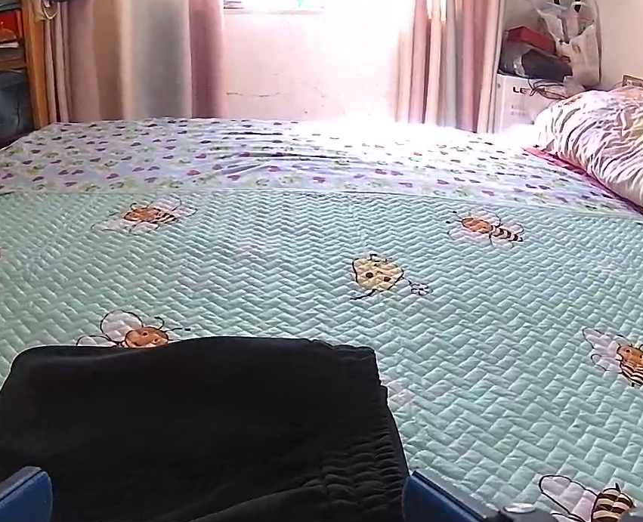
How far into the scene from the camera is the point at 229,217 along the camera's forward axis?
36.72 inches

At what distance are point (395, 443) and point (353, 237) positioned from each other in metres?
0.547

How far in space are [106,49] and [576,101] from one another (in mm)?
1879

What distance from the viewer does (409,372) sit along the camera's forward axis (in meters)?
0.554

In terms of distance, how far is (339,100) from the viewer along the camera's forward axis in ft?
8.633

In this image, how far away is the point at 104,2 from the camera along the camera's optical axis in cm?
216.4

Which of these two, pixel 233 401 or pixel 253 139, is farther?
pixel 253 139

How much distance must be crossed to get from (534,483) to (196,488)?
0.274m

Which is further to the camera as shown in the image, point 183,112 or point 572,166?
point 183,112

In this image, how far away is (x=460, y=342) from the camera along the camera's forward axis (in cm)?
61.5

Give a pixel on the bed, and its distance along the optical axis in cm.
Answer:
(304,241), 84.8 cm

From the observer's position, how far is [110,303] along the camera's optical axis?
64.2 cm

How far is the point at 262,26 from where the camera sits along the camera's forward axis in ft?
8.068

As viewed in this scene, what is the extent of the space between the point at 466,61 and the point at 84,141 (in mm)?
1790

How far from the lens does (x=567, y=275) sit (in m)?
0.814

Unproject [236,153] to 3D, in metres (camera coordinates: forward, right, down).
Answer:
(1.340, -0.200, -0.262)

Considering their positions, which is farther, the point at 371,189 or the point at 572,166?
the point at 572,166

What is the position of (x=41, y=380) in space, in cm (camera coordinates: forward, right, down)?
(41.3, -22.8, 9.4)
